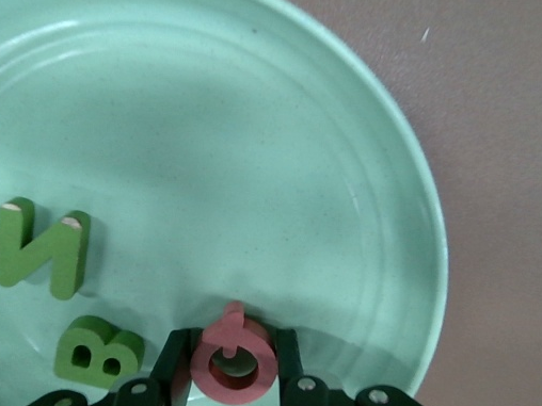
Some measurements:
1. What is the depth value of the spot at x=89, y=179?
~14.1 cm
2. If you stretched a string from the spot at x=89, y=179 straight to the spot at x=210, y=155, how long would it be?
~4.3 cm
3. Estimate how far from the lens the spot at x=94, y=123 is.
~13.6 cm
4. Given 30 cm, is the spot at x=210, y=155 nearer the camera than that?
Yes
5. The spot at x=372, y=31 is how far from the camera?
~13.5 cm
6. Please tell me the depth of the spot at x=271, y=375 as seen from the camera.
~14.9 cm
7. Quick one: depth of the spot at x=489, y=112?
~14.2 cm
